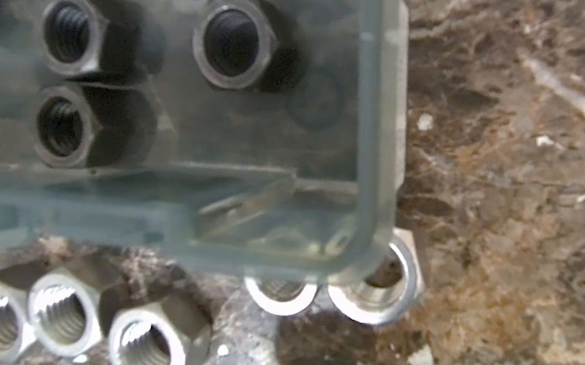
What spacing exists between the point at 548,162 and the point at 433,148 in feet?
0.091

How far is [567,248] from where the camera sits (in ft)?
0.325

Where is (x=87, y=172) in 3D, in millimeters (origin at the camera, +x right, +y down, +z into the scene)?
(-57, -3, 145)

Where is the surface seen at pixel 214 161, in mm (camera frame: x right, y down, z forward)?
(-20, -6, 133)

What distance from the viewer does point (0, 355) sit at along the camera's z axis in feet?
0.517

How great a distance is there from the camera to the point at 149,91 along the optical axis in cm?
13.8

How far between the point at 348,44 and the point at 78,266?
9.8 cm

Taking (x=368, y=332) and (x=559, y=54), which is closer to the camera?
(x=559, y=54)

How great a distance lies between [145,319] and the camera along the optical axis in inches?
5.30

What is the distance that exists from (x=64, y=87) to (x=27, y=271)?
61 millimetres

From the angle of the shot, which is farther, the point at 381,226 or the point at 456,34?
the point at 456,34

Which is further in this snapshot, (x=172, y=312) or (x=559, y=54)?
(x=172, y=312)

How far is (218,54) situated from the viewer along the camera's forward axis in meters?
0.115

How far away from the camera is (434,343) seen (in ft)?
0.378

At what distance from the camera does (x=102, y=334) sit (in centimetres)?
14.3

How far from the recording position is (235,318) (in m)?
0.138

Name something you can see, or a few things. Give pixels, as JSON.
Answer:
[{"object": "organiser box", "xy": [378, 53]}]

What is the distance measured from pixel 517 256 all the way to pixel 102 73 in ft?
0.376
